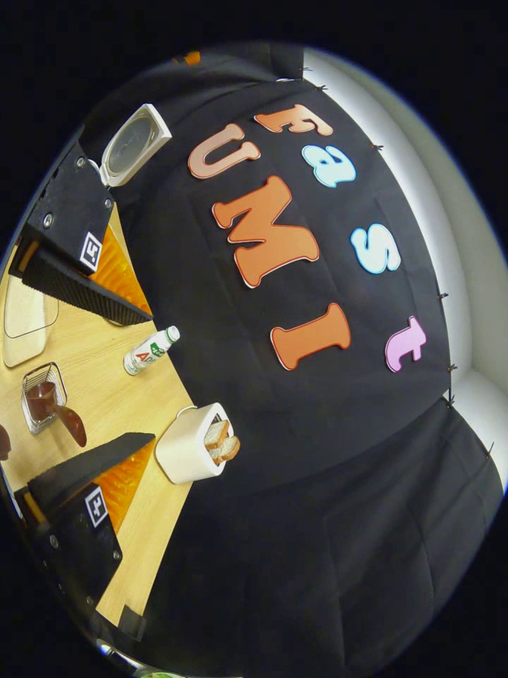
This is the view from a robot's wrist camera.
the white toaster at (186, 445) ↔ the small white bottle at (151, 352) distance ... 234 mm
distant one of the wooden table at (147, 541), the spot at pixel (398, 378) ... The spot at pixel (398, 378)
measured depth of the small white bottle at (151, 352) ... 477 mm
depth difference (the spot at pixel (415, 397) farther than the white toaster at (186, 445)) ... 367 mm
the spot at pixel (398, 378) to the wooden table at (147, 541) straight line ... 1140 mm
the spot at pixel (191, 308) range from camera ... 839 mm
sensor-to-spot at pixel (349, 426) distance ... 848 mm
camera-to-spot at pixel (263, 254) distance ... 782 mm
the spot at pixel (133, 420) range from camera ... 437 mm
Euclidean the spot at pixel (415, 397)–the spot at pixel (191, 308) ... 1209 mm
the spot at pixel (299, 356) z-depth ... 827 mm
